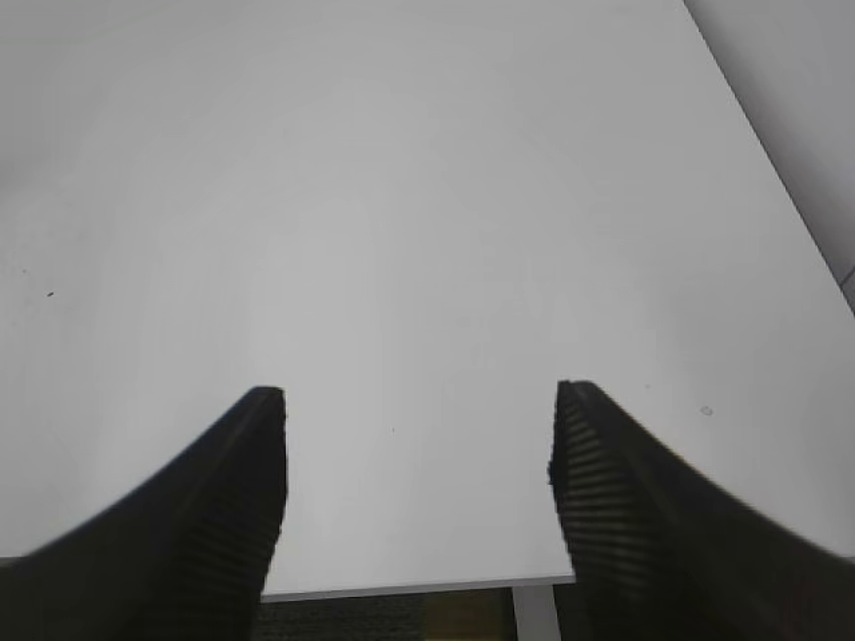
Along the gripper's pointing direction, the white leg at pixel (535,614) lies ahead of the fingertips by 18 centimetres.
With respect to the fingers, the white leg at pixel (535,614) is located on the right.
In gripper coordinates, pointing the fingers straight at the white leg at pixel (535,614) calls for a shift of 7 centimetres to the right and 27 centimetres down.
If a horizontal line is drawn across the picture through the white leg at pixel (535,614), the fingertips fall above it.
